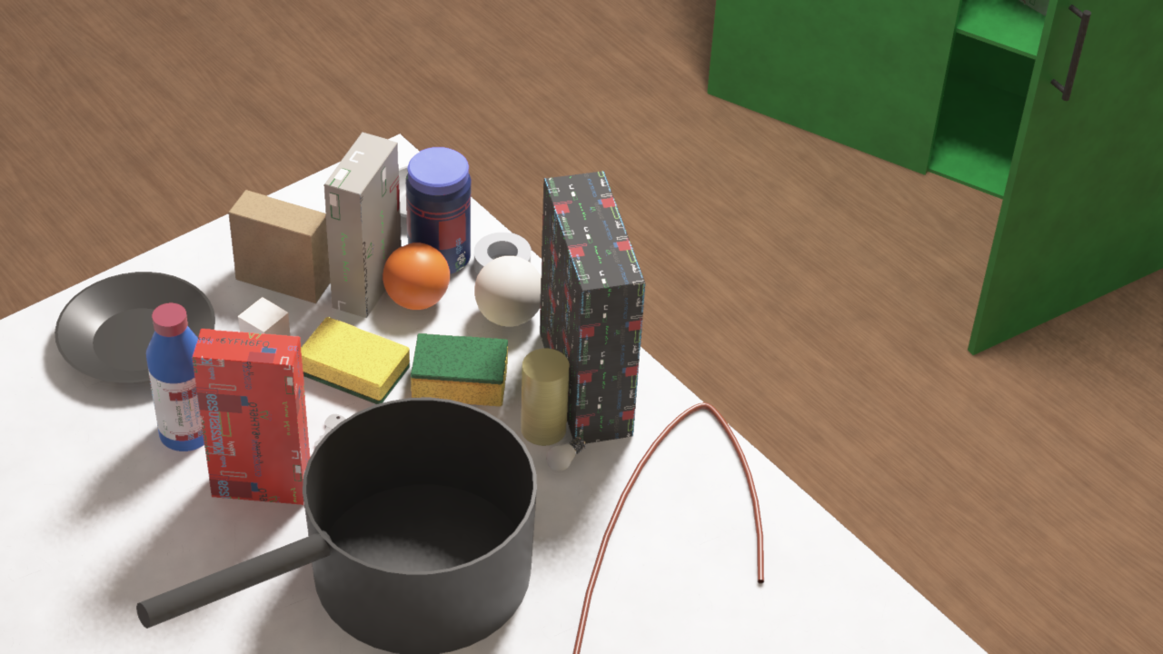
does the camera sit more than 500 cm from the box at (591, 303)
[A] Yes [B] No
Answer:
B
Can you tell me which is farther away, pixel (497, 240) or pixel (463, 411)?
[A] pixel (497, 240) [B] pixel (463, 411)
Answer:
A
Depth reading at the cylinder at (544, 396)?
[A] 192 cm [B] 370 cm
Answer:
A
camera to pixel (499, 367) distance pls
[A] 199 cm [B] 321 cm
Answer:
A
